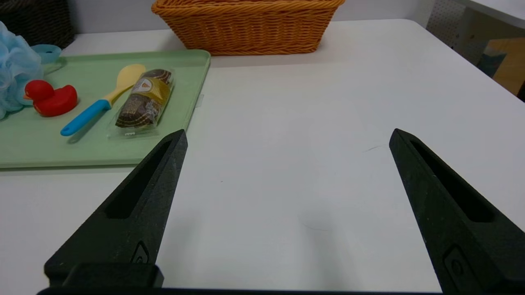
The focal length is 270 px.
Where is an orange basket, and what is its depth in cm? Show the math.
Position in the image: (246, 29)
Edge pixels: (170, 28), (326, 28)
Span in pixels = 326 − 170 = 156 px
True span ≈ 24.4 cm
Distance = focal length × true span ÷ span in pixels = 270 × 24.4 ÷ 156 = 42.2 cm
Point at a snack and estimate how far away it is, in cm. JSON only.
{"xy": [143, 102], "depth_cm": 29.4}
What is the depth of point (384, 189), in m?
0.231
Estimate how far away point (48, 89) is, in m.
0.319
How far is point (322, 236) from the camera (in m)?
0.201
